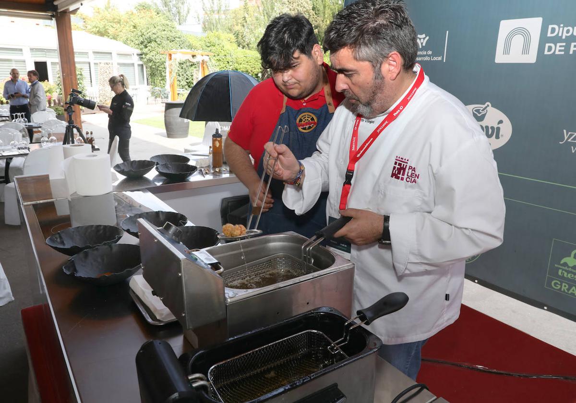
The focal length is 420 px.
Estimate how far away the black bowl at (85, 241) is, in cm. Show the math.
Edges: (50, 247), (118, 227)
Actual span ≈ 28.3 cm
Apparent span = √((118 − 50)² + (247 − 227)²) = 71 px
Depth = focal length × actual span ÷ apparent span = 420 × 28.3 ÷ 71 = 167.4 cm
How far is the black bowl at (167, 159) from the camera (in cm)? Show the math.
Edges: (149, 159), (189, 158)
Actual span ≈ 30.7 cm
Apparent span = √((189 − 149)² + (159 − 158)²) = 40 px
Depth = focal length × actual span ÷ apparent span = 420 × 30.7 ÷ 40 = 322.4 cm
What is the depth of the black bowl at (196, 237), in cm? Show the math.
Edges: (177, 238), (218, 236)
Actual span ≈ 15.0 cm
Apparent span = √((218 − 177)² + (238 − 236)²) = 41 px
Depth = focal length × actual span ÷ apparent span = 420 × 15.0 ÷ 41 = 153.7 cm
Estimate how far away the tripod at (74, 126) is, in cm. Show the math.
Edges: (68, 104), (70, 144)
Actual span ≈ 33.2 cm
Apparent span = √((70 − 68)² + (144 − 104)²) = 40 px
Depth = focal length × actual span ÷ apparent span = 420 × 33.2 ÷ 40 = 348.6 cm
